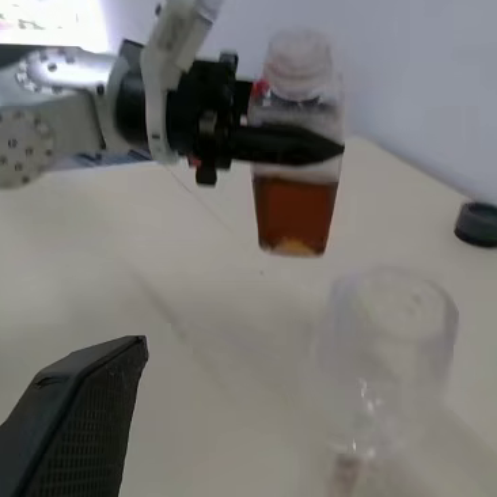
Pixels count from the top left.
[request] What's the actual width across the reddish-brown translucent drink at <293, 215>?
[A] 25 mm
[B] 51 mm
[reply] B
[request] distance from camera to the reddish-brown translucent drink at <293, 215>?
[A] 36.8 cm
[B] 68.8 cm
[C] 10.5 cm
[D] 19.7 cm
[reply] A
